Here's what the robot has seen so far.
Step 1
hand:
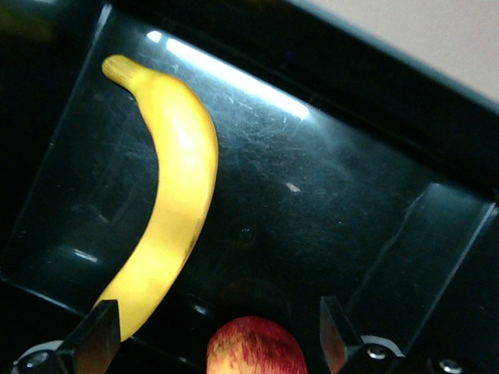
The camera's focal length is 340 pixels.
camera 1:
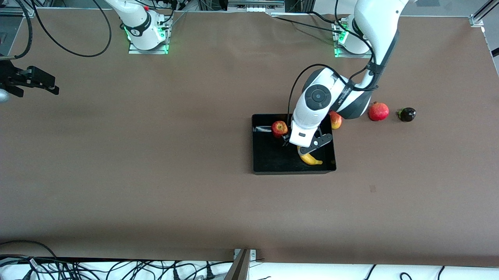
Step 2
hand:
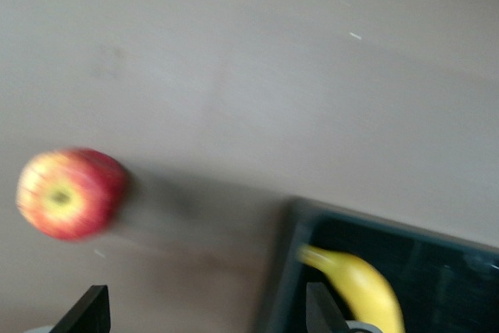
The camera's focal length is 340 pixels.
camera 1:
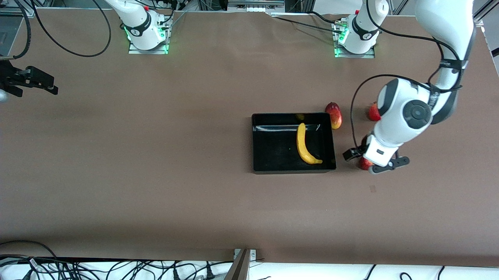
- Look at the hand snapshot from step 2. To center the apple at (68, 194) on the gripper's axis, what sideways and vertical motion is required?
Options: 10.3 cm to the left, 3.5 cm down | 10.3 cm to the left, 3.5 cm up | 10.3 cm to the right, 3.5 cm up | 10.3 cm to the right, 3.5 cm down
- 10.3 cm to the left, 3.5 cm up
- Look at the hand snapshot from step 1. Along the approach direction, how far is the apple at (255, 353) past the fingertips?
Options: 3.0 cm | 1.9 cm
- 3.0 cm
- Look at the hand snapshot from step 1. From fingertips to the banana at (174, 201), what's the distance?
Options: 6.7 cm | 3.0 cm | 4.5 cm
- 6.7 cm
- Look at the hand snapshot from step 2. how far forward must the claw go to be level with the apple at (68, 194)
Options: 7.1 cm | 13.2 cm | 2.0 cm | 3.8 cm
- 7.1 cm
